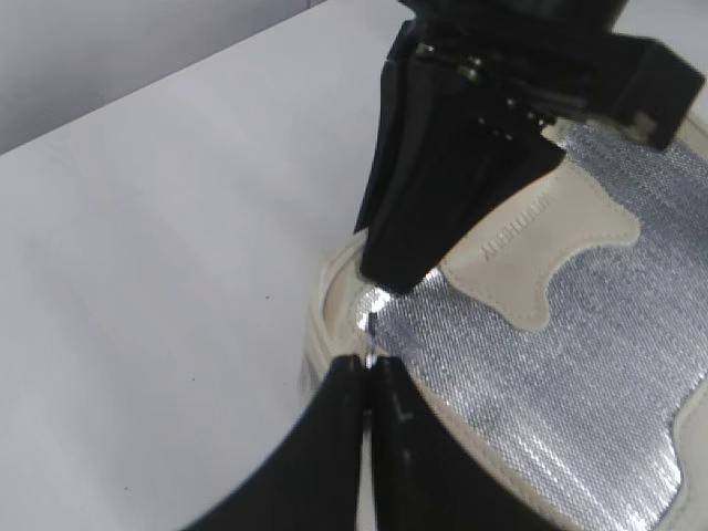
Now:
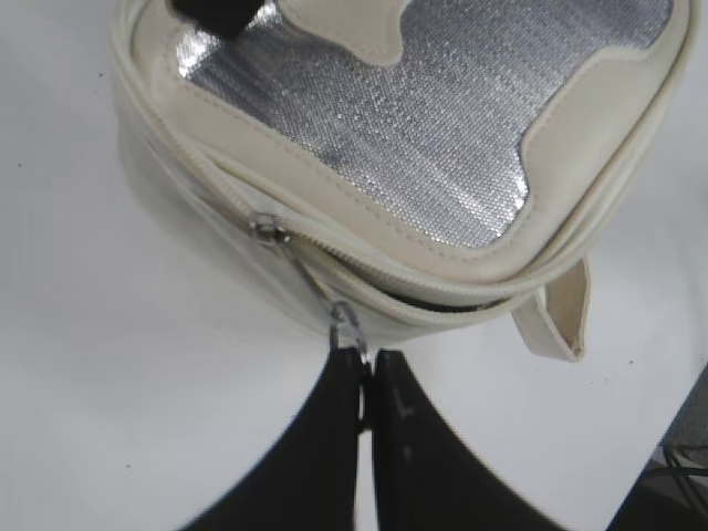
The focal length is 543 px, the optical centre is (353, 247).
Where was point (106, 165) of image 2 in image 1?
[273, 385]
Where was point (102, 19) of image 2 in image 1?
[281, 256]
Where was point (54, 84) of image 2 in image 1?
[239, 311]
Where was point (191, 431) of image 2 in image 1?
out of view
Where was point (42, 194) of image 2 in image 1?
[218, 410]
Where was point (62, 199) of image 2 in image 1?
[233, 416]
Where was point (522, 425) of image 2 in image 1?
out of view
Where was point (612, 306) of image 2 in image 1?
out of view
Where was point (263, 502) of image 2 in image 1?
on the gripper
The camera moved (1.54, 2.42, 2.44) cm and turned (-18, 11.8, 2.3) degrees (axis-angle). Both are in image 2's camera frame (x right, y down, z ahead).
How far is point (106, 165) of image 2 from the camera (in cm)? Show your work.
Match in image 1: (273, 385)
Lens distortion: small
Corrected for the turn = (273, 385) rotated by (18, -11.8, -2.3) degrees = (159, 219)
Parallax in y = 219 − 165 = 54 px
Pixels from centre = 219 − 247 = -28 px
Depth = (focal length × move down − pixels from centre × move ahead) ÷ parallax = (543 × 2.42 − (-28) × 2.44) ÷ 54 = (1314.06 − (-68.32)) ÷ 54 = 1382.38 ÷ 54 = 25.6 cm
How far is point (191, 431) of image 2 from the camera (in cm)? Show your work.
Match in image 1: out of view, so can't triangulate
Estimated depth ≈ 23.0 cm
